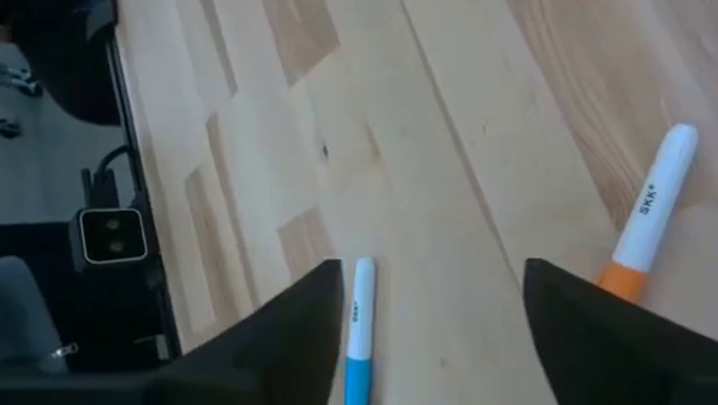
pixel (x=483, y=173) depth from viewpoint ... 19 cm.
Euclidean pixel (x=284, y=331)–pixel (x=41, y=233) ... 203 cm.
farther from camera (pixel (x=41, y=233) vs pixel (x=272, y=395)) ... Pixel (x=41, y=233).
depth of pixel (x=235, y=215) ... 31 cm.
